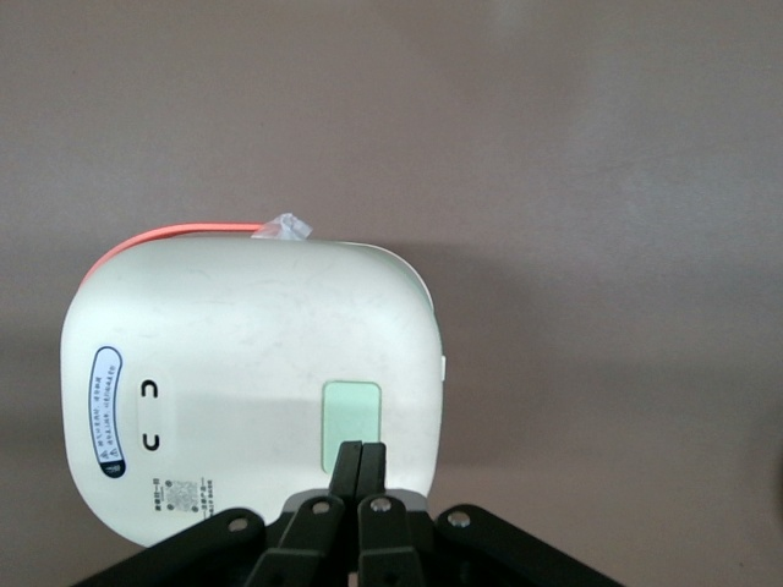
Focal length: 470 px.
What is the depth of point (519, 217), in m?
0.374
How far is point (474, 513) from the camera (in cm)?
10.3
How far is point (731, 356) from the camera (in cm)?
37.3
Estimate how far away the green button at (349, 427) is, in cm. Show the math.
Physical size ~ 2.6 cm
Edges: (322, 427), (380, 428)
Apparent size = sqrt((380 - 322)**2 + (428 - 427)**2) = 58 px
Distance = focal length * physical size / apparent size = 470 * 2.6 / 58 = 21.1 cm
